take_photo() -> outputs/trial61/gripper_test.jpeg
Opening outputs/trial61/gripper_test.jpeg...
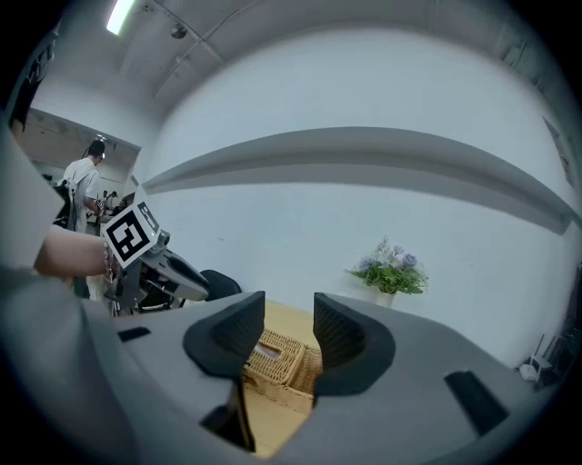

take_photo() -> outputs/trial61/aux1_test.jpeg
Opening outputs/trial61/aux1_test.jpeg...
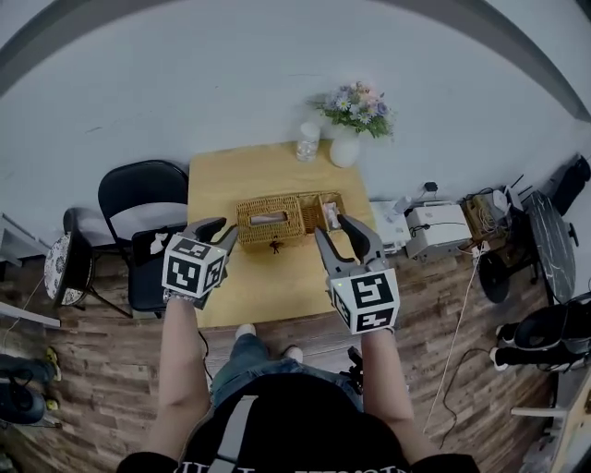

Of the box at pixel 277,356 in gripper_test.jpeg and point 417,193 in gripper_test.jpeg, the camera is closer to the box at pixel 277,356 in gripper_test.jpeg.
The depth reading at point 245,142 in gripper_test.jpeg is 57.0 centimeters.
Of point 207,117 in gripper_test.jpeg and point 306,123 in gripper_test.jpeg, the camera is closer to point 306,123 in gripper_test.jpeg.
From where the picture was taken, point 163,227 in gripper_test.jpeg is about 120.7 centimeters away.
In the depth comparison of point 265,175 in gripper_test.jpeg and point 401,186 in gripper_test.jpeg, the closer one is point 401,186 in gripper_test.jpeg.
